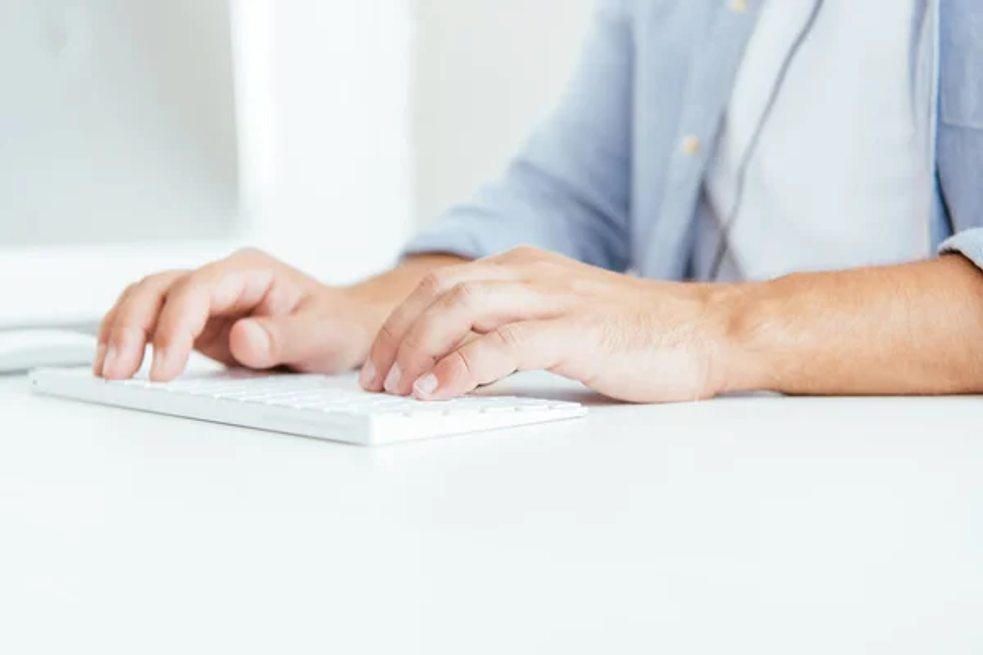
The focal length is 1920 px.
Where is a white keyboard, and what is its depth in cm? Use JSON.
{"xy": [302, 403], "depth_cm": 93.1}
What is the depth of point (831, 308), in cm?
102.6
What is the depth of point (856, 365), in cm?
102.6
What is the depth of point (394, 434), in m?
0.880
